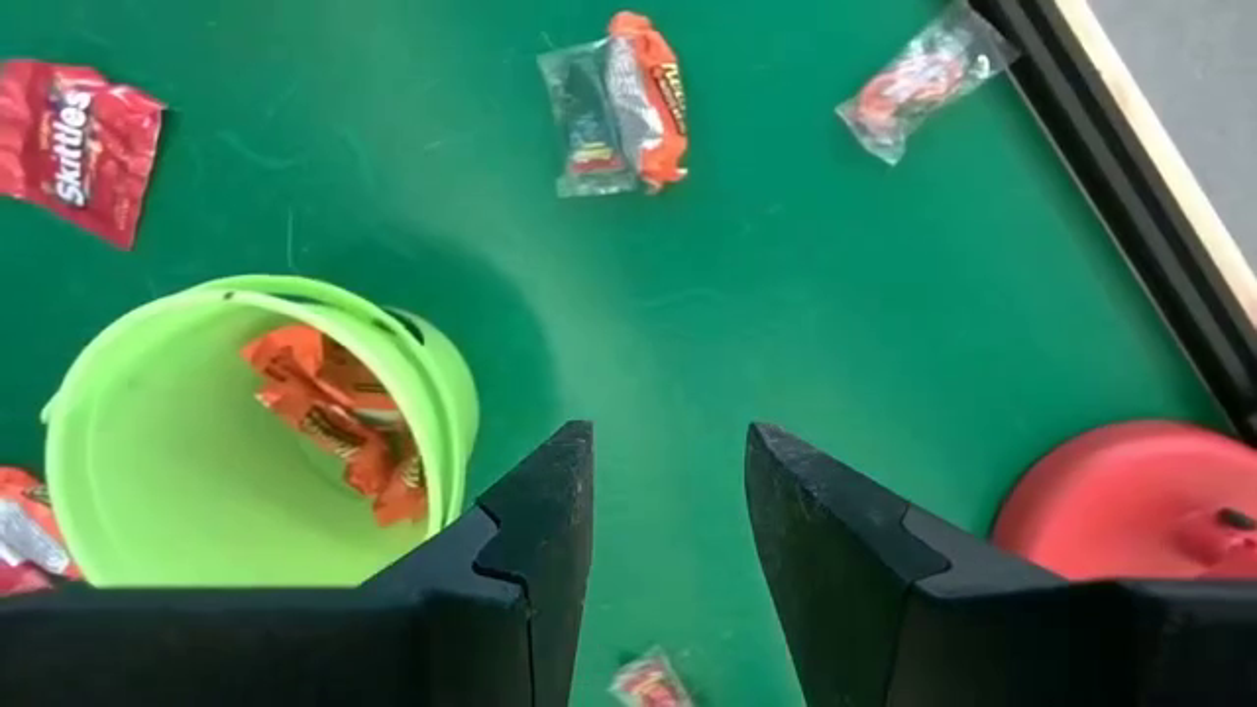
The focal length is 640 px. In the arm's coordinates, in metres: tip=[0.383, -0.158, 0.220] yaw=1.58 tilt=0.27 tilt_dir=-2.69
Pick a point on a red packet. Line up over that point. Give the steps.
Red packet: pixel (81, 124)
Where the gripper would land: (697, 336)
Error right in the image ≈ -0.304 m
Error up in the image ≈ 0.105 m
Image right, in the arm's axes = (cos(yaw), sin(yaw)) = (cos(1.58), sin(1.58)) = (-0.009, 1.000)
Image up, in the arm's axes = (-sin(yaw), cos(yaw)) = (-1.000, -0.009)
Move = error right × image right + error up × image up = -0.304 × (-0.009, 1.000) + 0.105 × (-1.000, -0.009) = (-0.102, -0.305) m
Target = tip + move = (0.383, -0.158) + (-0.102, -0.305) = (0.281, -0.463) m
Length of the move = √((-0.102)² + (-0.305)²) = 0.322 m
Lined up already (within 0.02 m)? 0.322 ≥ 0.02, so no
